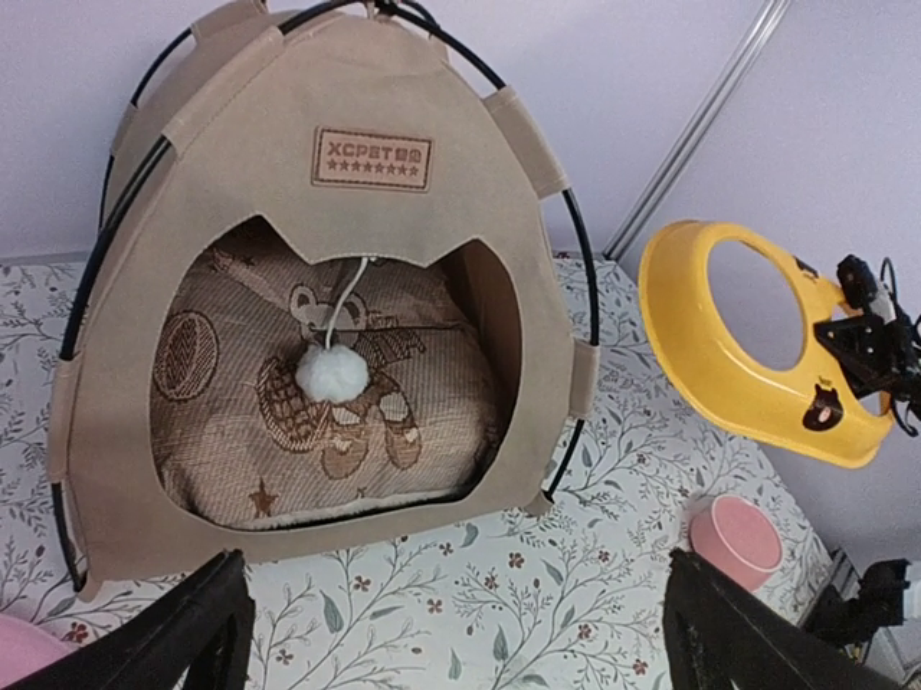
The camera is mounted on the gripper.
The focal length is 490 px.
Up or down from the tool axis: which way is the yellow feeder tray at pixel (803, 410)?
down
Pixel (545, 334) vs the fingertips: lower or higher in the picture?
Higher.
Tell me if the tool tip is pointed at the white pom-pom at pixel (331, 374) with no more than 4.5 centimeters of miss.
No.
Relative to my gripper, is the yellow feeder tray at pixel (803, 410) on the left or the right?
right
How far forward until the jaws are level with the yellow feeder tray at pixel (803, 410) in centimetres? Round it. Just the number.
21
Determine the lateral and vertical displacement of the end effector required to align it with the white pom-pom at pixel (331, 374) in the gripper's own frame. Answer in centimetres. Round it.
left by 8, down by 7
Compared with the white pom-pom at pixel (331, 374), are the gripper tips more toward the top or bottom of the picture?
Bottom.
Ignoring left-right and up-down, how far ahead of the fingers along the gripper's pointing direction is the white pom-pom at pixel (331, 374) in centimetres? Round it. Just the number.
20
